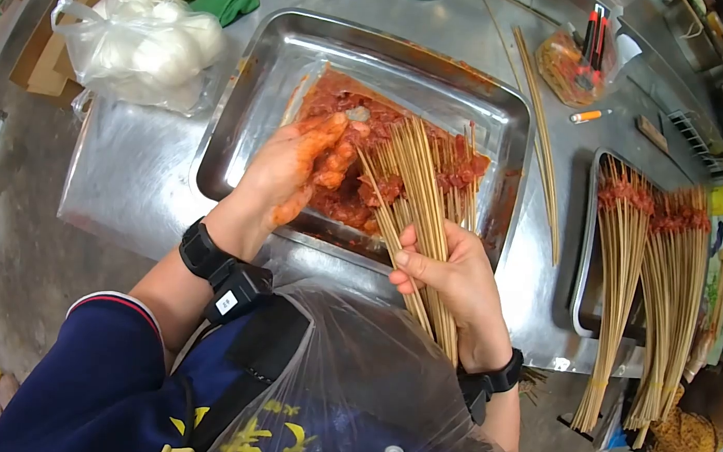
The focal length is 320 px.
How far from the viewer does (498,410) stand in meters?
0.272

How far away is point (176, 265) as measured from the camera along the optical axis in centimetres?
25.0

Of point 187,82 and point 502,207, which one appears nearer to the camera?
point 187,82

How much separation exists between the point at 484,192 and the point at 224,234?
322 mm

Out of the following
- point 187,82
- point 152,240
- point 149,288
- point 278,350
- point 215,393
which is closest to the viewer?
point 215,393

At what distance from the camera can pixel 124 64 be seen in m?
0.247

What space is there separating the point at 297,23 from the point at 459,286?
388mm

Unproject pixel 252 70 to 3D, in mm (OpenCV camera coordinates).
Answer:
(-133, -201, 360)

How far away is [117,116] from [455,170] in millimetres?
489

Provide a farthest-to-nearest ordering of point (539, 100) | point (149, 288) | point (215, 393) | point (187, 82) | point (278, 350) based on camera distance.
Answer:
point (539, 100)
point (187, 82)
point (149, 288)
point (278, 350)
point (215, 393)

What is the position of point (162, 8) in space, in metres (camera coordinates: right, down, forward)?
(-0.254, -0.301, 0.296)

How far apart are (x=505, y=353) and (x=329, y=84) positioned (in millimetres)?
359

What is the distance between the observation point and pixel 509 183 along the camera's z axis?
15.37 inches

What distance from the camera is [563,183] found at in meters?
0.426

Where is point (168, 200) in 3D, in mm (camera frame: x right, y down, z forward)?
(-257, -35, 373)

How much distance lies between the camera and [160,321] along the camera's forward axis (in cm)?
24.0

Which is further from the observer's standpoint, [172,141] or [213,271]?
[172,141]

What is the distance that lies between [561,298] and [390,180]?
1.132 feet

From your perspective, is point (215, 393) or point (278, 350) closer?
point (215, 393)

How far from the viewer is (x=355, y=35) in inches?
15.42

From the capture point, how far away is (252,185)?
0.803 ft

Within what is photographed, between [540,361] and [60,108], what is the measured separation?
6.495ft

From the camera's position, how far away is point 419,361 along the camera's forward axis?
230 mm
